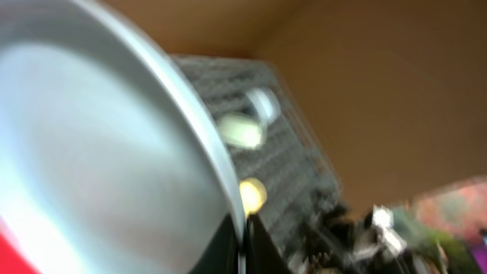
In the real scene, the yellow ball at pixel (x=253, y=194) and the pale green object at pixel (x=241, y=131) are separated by 13.7 cm, point to point.
